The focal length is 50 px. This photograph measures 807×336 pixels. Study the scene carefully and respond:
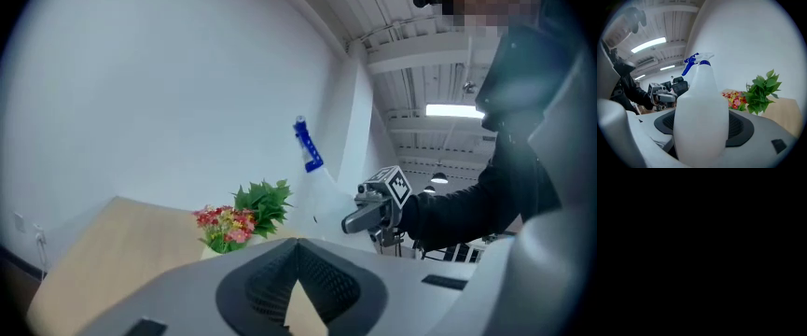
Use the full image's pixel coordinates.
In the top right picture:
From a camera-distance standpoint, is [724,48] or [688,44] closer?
[724,48]

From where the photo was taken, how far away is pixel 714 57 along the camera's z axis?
1.226m

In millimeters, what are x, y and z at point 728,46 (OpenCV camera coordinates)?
(527, -755, 789)

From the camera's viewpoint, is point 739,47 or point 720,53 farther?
point 720,53

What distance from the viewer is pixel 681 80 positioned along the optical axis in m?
1.822

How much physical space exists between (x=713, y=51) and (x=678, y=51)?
11.050ft

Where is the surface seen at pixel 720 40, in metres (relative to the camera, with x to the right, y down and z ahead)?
(0.414, -0.979, 0.869)

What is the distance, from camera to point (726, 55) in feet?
2.998

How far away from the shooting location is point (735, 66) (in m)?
0.828

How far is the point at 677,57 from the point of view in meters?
3.783

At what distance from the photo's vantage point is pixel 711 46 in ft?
3.781

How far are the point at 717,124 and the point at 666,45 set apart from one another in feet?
11.559

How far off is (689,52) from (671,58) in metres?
2.203

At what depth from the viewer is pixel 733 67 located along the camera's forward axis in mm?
875

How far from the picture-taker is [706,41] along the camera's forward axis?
123.0cm

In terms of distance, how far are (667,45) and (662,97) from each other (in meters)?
3.328

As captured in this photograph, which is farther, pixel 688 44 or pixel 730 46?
pixel 688 44
